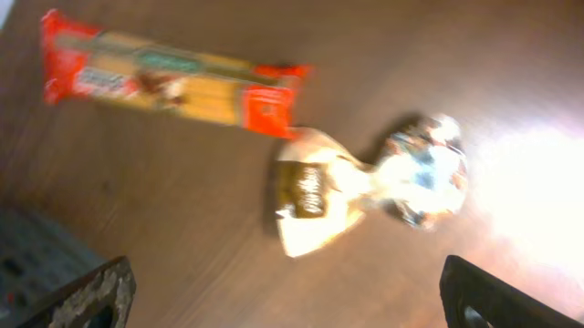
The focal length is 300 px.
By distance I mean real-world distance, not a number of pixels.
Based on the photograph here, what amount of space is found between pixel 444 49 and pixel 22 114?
1.751ft

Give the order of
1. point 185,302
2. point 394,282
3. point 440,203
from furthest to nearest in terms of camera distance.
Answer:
point 185,302
point 394,282
point 440,203

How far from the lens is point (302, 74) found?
318mm

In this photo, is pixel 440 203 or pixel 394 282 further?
pixel 394 282

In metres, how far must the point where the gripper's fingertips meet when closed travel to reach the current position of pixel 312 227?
0.252

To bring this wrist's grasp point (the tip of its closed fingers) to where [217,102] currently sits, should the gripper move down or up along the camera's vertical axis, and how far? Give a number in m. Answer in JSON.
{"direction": "up", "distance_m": 0.102}

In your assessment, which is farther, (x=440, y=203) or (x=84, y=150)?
(x=84, y=150)

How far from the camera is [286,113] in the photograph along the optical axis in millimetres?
320

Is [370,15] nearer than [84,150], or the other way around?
[370,15]

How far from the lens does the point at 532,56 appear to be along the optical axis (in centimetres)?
32.0

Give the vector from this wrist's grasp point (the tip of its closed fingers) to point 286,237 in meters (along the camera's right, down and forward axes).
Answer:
(-0.003, 0.051, 0.249)

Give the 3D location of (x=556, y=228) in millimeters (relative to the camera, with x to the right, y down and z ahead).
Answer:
(318, 78, 350)

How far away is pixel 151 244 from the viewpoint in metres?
0.403

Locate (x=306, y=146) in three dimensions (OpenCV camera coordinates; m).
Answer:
(0.019, -0.019, 0.331)

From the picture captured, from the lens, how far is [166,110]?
0.343m

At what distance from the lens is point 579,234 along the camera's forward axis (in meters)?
0.348

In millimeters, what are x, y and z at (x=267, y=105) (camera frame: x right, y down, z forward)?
(-23, -61, 311)

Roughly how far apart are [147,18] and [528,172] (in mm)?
486

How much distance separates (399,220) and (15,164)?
1.697 ft

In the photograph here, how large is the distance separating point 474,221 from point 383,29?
253 mm

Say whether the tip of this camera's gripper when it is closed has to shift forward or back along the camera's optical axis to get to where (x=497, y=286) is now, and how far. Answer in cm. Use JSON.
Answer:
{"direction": "back", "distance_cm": 2.5}

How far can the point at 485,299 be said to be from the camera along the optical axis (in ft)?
0.235

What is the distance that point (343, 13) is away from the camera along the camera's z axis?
331mm

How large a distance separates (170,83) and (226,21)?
100 mm

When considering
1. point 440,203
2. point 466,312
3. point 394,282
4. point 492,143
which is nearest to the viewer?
point 466,312

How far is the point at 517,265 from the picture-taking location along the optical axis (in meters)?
0.362

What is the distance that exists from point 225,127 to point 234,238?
5.74 inches
